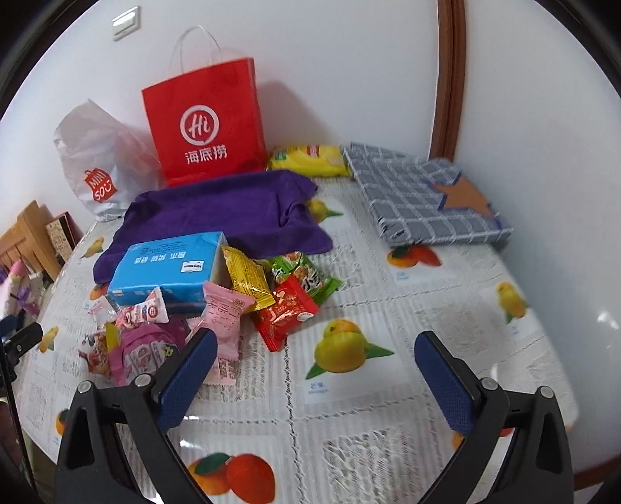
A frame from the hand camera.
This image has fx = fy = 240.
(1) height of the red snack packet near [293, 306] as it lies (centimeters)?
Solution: 3.3cm
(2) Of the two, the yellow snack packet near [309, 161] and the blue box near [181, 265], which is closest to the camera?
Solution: the blue box
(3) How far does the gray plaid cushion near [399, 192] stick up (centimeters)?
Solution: 5.2cm
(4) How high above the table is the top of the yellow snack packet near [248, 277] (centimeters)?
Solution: 4.9cm
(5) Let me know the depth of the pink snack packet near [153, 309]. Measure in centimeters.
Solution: 20.8cm
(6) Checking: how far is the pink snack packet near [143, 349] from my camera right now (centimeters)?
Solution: 15.6cm
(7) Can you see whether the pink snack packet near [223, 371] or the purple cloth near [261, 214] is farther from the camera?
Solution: the purple cloth
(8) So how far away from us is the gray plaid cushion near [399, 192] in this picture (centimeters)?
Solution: 39.7cm
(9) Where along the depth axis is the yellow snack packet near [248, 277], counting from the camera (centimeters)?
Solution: 23.5cm
